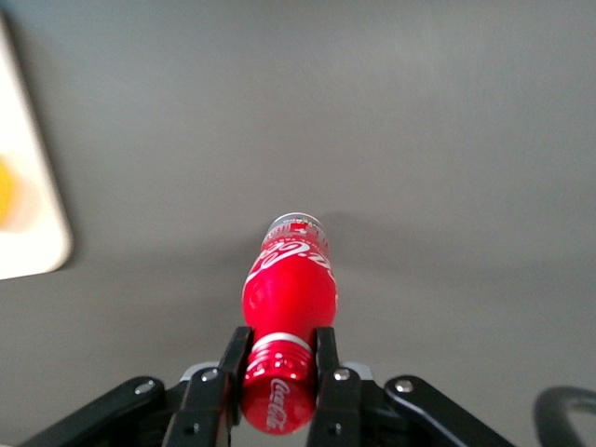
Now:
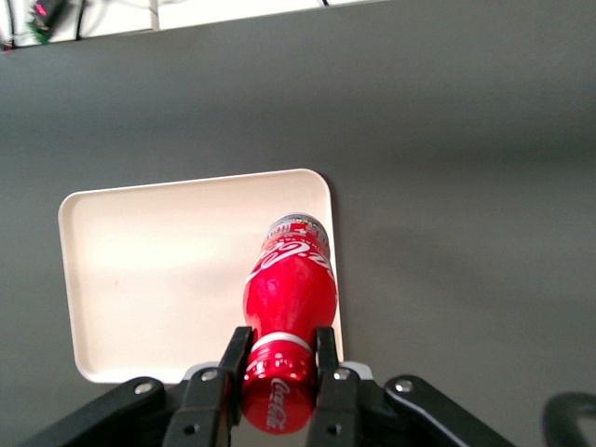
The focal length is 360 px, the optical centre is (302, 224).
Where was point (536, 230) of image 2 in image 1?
[273, 33]
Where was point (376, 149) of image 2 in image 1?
out of view
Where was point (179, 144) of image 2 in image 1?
out of view
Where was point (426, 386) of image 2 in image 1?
on the gripper
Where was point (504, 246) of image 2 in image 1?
[235, 60]
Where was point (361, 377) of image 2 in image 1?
on the gripper
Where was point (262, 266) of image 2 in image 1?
moved
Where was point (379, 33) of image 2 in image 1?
out of view
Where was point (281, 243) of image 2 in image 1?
moved
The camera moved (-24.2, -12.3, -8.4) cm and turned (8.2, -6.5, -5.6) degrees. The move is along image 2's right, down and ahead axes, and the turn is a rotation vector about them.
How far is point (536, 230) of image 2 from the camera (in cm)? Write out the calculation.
Match in image 1: (273, 33)
Lens distortion: small
With the camera's turn undone = (273, 33) rotated by (-8.2, 6.5, 5.6) degrees = (330, 95)
Disparity in x = 330 - 536 = -206 px
Pixels from centre = 330 - 302 = 28 px
Depth = (focal length * move right - pixels from centre * move ahead) / disparity = (360 * (-24.2) - 28 * (-8.4)) / (-206) = (-8712 - (-235.2)) / (-206) = -8476.8 / (-206) = 41.1 cm
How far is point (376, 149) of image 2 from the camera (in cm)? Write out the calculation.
Match in image 1: out of view, so can't triangulate
Depth by eye ~ 42.6 cm
